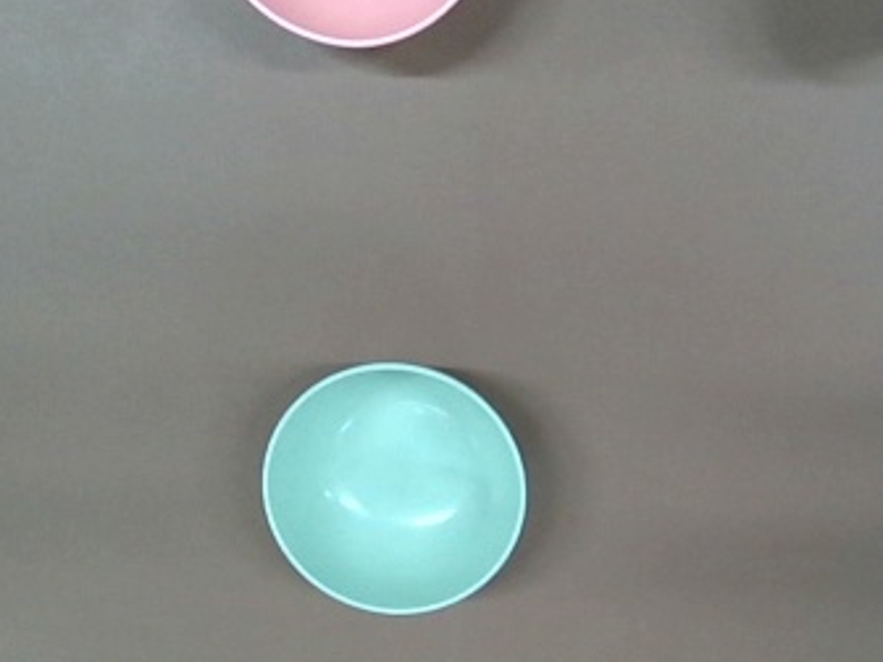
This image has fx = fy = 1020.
Grasp planning: width of the pale green bowl?
A) 6.1 cm
B) 14.0 cm
C) 9.3 cm
B
Estimate the camera's range to the pale green bowl.
A) 19.0 cm
B) 33.1 cm
C) 57.5 cm
D) 11.0 cm
C
